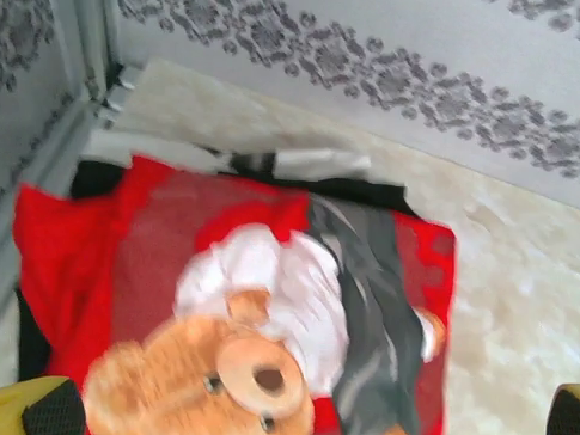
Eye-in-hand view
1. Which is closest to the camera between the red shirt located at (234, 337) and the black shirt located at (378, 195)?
The red shirt
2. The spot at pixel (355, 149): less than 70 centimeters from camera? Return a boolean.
True
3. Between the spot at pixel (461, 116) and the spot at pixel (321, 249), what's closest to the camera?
The spot at pixel (321, 249)
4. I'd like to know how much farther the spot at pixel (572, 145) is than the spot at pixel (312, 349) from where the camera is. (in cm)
15.0 centimeters
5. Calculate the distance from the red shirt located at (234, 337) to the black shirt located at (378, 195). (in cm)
15.7 centimeters
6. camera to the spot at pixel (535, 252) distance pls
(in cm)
46.1 centimeters
